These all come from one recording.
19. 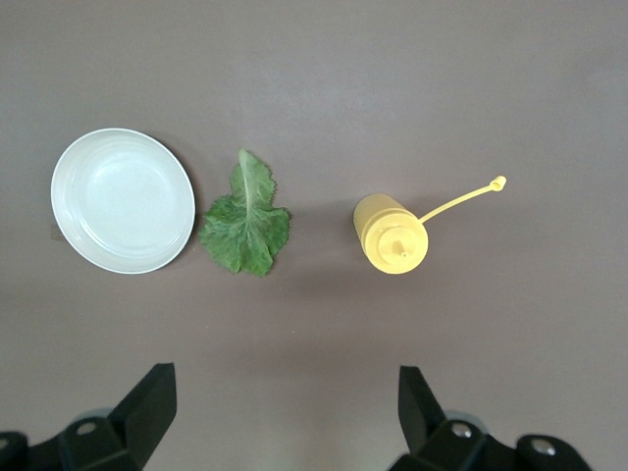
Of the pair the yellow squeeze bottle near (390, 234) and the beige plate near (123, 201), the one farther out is the beige plate.
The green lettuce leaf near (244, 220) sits 516mm from the camera.
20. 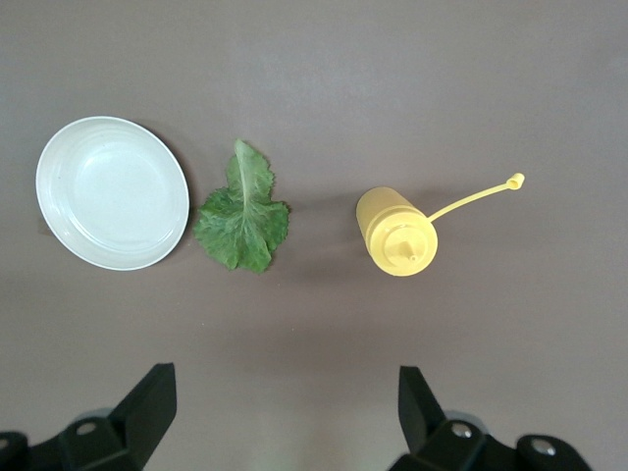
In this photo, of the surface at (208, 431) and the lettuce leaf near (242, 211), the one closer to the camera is the lettuce leaf near (242, 211).
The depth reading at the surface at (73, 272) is 538mm.
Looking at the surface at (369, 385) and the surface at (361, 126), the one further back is the surface at (369, 385).
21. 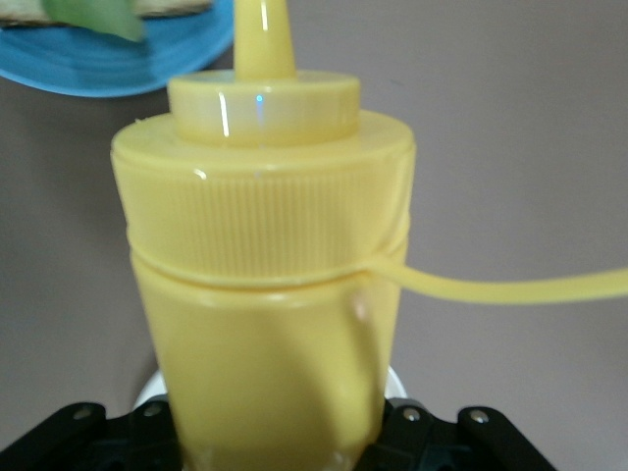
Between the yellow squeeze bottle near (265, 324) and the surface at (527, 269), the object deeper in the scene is the surface at (527, 269).
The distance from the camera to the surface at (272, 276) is 69mm.
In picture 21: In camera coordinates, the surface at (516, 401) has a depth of 338mm.
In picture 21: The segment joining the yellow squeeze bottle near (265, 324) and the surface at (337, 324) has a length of 15mm.
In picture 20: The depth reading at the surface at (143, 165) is 490mm.
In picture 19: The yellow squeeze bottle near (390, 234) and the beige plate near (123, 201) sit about 384mm from each other.
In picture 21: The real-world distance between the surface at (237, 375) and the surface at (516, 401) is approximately 345mm.
